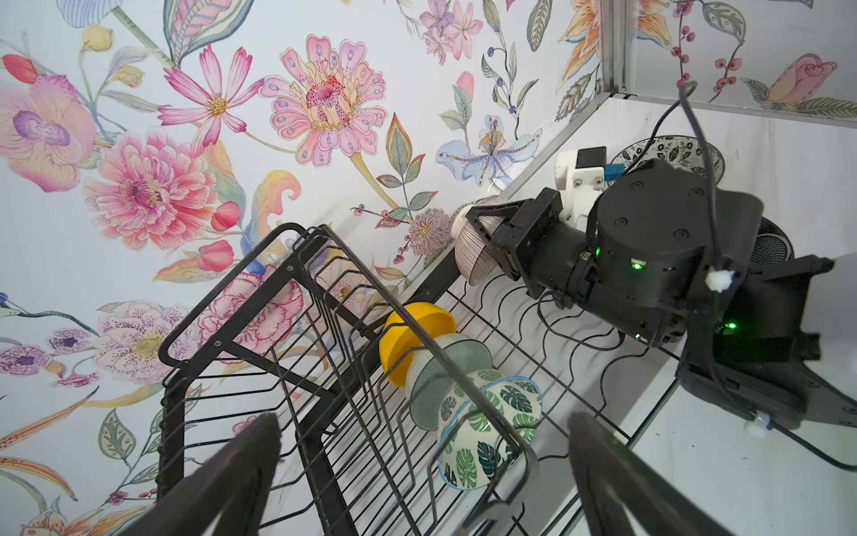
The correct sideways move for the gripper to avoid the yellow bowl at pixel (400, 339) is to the right.
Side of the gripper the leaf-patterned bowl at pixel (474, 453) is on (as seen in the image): right
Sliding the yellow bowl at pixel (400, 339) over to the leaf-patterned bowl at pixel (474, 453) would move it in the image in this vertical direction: down.
